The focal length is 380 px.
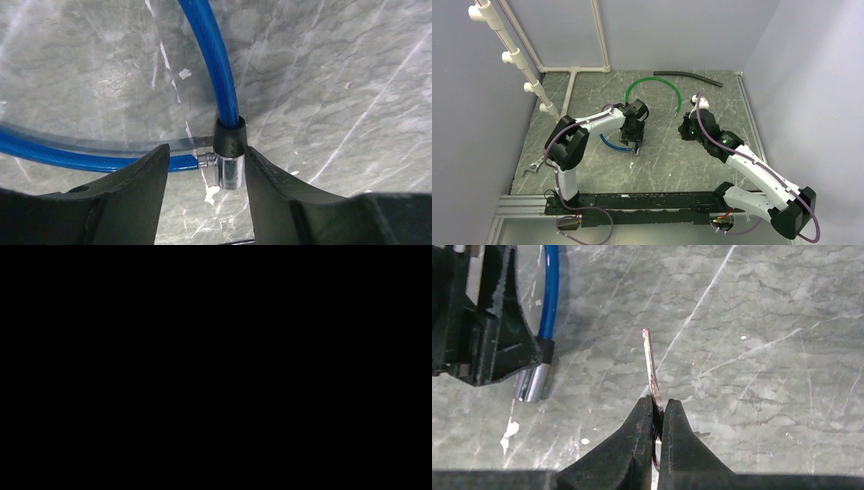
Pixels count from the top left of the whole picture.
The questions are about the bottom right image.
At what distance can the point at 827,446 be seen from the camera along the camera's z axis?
291 millimetres

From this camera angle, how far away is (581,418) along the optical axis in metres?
0.361

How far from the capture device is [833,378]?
29.2 centimetres

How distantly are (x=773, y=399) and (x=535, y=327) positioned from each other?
0.774 feet

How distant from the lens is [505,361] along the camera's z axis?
31.1 centimetres

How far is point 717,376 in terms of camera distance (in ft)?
1.056

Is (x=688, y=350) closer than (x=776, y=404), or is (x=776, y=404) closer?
(x=776, y=404)

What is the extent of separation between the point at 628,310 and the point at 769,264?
0.130 metres

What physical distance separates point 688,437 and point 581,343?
0.277 m

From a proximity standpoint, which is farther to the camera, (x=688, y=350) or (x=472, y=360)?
(x=688, y=350)

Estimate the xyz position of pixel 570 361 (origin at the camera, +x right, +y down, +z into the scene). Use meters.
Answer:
(-0.073, -0.005, 0.368)

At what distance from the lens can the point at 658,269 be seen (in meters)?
0.342

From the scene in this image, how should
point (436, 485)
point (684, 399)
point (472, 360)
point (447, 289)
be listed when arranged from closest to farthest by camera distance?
1. point (436, 485)
2. point (447, 289)
3. point (472, 360)
4. point (684, 399)

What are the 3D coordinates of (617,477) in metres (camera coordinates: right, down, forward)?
(-0.006, 0.021, 0.072)

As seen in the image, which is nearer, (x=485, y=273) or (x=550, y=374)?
(x=485, y=273)

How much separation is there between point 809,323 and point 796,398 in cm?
6.1

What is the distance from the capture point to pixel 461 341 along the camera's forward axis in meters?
0.265

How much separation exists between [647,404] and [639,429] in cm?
2.6

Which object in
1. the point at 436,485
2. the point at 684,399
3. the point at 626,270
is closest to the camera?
the point at 436,485

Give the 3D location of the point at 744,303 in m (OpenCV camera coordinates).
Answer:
(0.082, -0.054, 0.316)

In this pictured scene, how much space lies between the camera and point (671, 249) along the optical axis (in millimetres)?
339

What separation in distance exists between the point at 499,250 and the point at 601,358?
5.30 inches

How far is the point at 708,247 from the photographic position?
328 mm
